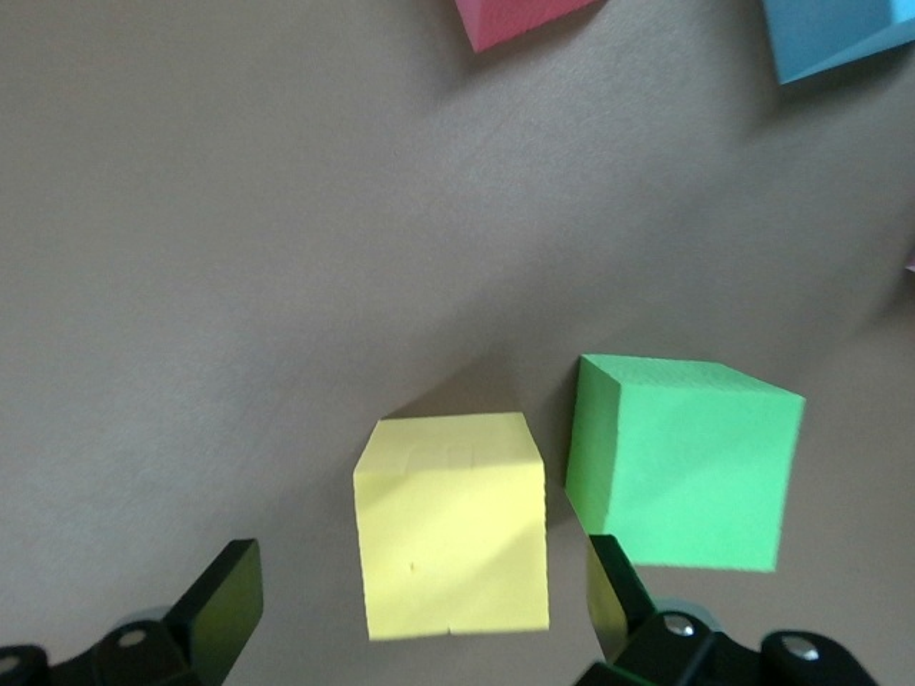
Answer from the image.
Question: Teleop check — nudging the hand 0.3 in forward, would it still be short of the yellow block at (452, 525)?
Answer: yes

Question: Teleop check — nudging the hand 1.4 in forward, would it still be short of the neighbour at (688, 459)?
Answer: no

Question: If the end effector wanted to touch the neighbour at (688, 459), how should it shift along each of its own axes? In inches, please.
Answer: right 3.4 in, up 0.8 in and forward 0.7 in

